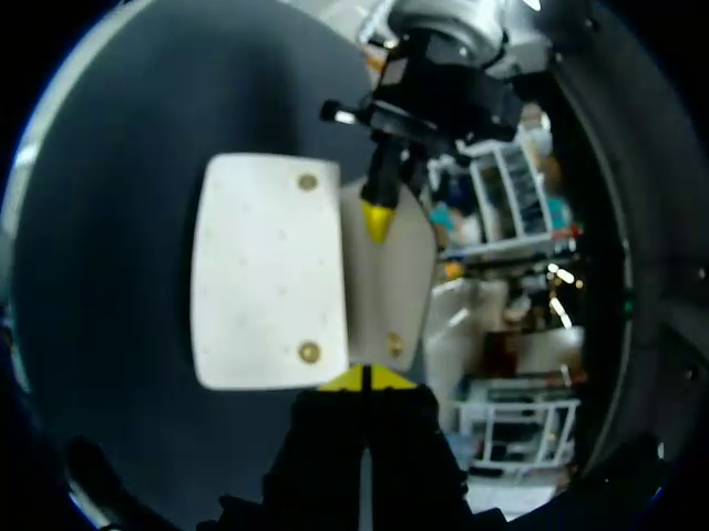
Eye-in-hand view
What's the spatial distance between the point at (527, 309) and the white panel at (266, 288)? No need to be exact. Answer: Close to 14 ft.
Am I right that the point at (439, 178) is closer to the camera than the point at (255, 195), or not? Answer: no
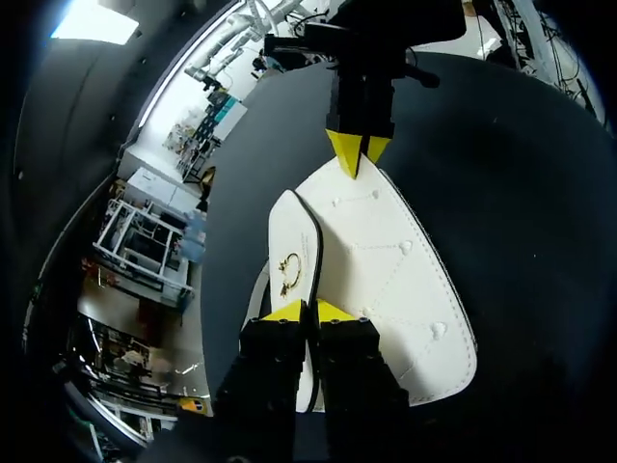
What's the spatial distance between the gold clasp at (290, 274) and the point at (211, 301)? No need to be exact. Answer: Close to 1 ft.
Am I right that the gold clasp at (290, 274) is closer to the camera than the point at (235, 280), or not? Answer: yes
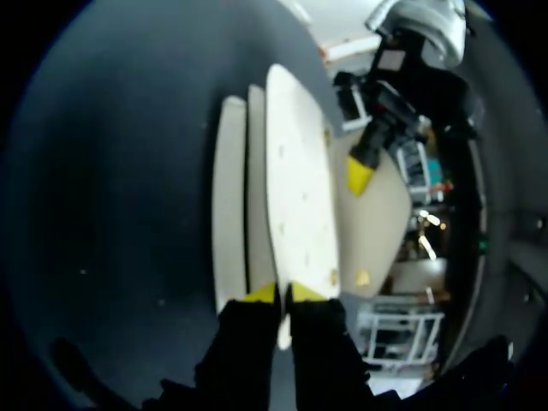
What's the spatial distance between the point at (385, 326) and the bag at (229, 201)? No need to be exact. Answer: Close to 13 ft.
Am I right that the point at (243, 136) is closer to the camera than the point at (163, 186), or not? Answer: no
